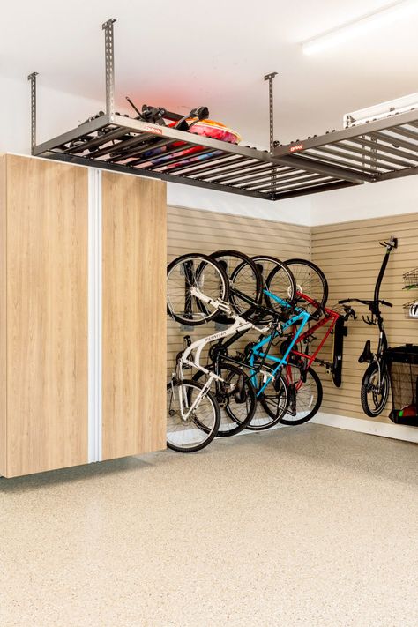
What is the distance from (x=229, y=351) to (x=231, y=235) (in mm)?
1297

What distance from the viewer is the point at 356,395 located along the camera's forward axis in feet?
21.5

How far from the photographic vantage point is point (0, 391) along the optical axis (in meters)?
4.09

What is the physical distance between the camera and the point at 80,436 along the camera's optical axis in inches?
172

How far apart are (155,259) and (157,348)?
0.75 metres

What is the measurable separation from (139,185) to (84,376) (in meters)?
1.60

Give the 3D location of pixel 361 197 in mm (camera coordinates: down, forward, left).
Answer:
(-1335, 6562, -1757)

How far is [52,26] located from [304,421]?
470 centimetres

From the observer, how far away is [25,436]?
4074 millimetres

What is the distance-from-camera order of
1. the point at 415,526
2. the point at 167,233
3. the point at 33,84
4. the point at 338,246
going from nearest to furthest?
the point at 415,526 < the point at 33,84 < the point at 167,233 < the point at 338,246

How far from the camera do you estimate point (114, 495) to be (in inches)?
162

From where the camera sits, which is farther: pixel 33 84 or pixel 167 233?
pixel 167 233

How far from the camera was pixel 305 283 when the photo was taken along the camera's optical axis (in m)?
6.98

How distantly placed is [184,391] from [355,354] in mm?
2296

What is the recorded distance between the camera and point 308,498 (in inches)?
160

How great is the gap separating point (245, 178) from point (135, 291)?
1705mm

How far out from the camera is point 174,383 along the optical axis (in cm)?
534

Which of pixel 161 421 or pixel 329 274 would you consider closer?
pixel 161 421

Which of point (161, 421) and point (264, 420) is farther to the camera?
point (264, 420)

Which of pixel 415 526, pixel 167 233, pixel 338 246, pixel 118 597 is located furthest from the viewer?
pixel 338 246

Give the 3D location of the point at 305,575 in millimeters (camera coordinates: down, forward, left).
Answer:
(1327, 2879, -489)

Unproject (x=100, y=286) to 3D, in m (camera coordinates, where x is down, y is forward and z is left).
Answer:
(-0.21, 4.44, 0.84)

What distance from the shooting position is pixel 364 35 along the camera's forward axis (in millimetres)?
3902
